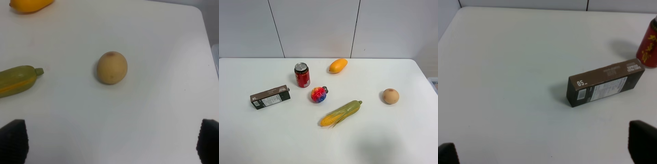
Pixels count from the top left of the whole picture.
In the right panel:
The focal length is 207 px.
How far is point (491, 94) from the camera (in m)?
0.447
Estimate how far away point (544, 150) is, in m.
0.369
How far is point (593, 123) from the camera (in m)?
0.403
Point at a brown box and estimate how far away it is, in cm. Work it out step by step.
Position in the image: (605, 82)
Opposite edges: (566, 93), (645, 70)
Size in the image = √((645 − 566)² + (93 − 70)²) = 82 px
True size ≈ 15.9 cm
Depth = focal length × true size ÷ size in the image = 207 × 15.9 ÷ 82 = 40.1 cm
